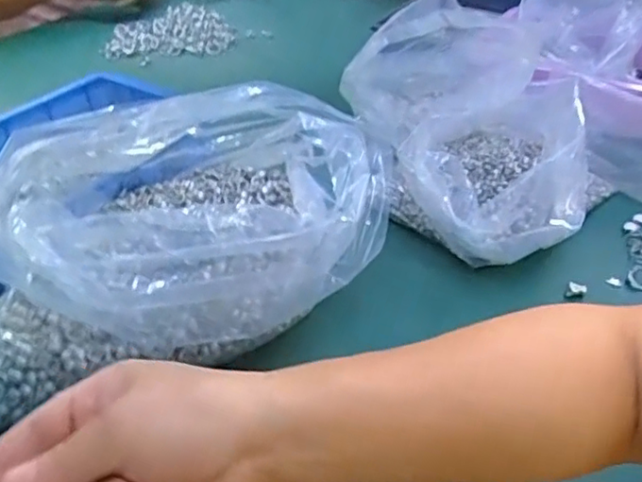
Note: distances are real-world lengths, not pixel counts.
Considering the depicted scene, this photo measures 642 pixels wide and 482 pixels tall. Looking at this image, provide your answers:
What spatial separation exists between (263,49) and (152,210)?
644 mm

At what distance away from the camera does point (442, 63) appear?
0.677m

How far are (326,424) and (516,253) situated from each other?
32.9 cm

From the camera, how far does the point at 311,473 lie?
26.6 centimetres

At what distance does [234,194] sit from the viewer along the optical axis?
1.683 feet

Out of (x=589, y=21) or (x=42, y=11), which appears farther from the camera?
(x=42, y=11)

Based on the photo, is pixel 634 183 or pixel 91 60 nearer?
pixel 634 183

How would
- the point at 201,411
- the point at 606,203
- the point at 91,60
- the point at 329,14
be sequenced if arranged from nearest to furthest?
the point at 201,411 → the point at 606,203 → the point at 91,60 → the point at 329,14

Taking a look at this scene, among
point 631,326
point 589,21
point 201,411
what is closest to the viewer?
point 201,411

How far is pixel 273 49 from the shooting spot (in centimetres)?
110.0

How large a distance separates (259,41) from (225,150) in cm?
56.4

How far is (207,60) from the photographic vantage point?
103.7 centimetres

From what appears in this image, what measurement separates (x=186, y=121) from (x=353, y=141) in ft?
0.481

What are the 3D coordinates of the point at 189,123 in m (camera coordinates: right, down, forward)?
(-0.113, -0.101, 0.536)

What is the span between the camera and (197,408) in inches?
9.87

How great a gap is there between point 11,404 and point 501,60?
53.5cm

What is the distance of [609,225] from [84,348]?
0.499m

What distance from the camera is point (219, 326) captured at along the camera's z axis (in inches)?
18.12

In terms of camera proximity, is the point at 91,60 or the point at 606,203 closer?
the point at 606,203

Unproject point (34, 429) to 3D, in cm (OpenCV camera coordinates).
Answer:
(-12.2, 8.1, 26.9)

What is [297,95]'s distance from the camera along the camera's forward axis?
1.707ft

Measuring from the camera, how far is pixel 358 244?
0.501 m

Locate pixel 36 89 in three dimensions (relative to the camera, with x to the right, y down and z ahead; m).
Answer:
(-0.473, -0.252, 1.046)
